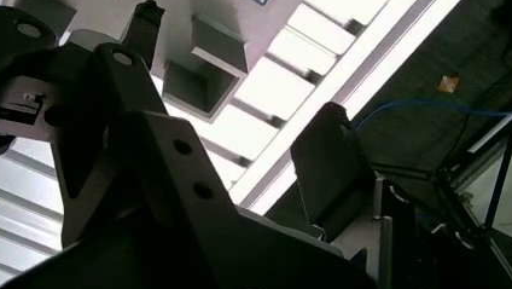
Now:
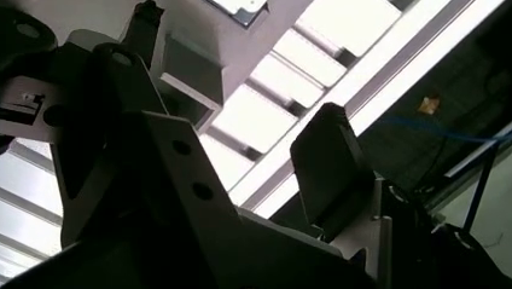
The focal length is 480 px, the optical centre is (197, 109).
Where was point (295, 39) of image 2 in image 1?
[306, 13]
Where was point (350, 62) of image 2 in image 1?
[358, 30]
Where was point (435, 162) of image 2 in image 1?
[458, 140]
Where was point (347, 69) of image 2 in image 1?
[355, 37]
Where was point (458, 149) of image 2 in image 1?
[480, 125]
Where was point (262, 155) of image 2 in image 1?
[285, 122]
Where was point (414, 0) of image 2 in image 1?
out of view
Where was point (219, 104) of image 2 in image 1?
[245, 74]
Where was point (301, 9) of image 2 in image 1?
out of view
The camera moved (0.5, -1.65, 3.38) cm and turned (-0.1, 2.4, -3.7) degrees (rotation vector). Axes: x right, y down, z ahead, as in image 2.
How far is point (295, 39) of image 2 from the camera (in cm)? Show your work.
Match in image 1: (306, 13)
Lens distortion: small
Corrected for the turn = (306, 13) rotated by (0.1, -2.4, 3.7) degrees = (291, 20)
Shift in y = 20 − 39 = -19 px
Pixels from centre = 20 − 109 = -89 px
Depth = (focal length × move down − pixels from centre × move ahead) / shift = (480 × (-1.65) − (-89) × 3.38) / (-19) = (-792 − (-300.82)) / (-19) = -491.18 / (-19) = 25.9 cm
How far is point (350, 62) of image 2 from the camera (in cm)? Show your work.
Match in image 1: (358, 30)
Lens distortion: small
Corrected for the turn = (358, 30) rotated by (0.1, -2.4, 3.7) degrees = (341, 40)
Shift in y = 40 − 62 = -22 px
Pixels from centre = 40 − 109 = -69 px
Depth = (focal length × move down − pixels from centre × move ahead) / shift = (480 × (-1.65) − (-69) × 3.38) / (-22) = (-792 − (-233.22)) / (-22) = -558.78 / (-22) = 25.4 cm
